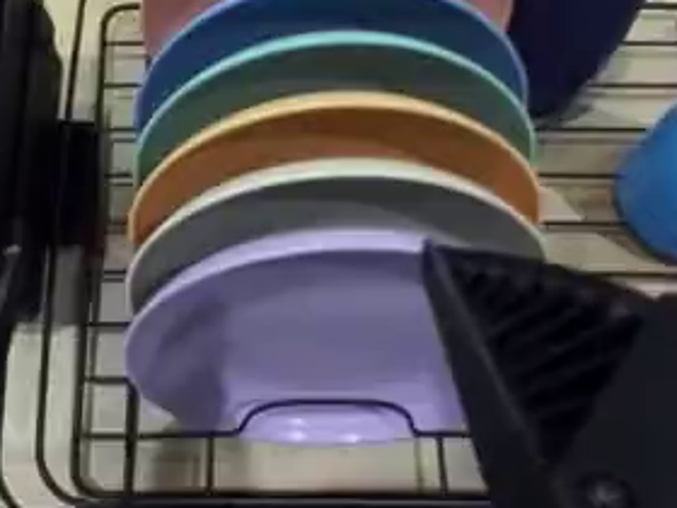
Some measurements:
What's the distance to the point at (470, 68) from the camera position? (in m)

From the lens, the point at (470, 68) is about 0.342 m away.

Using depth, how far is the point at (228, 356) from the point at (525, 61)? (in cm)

The distance from the point at (228, 356) to the point at (525, 61) is 20.6 cm.

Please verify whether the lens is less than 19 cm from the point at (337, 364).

No

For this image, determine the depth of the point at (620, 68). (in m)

Relative to the camera, the point at (620, 68) sits at a depth of 0.528 m.

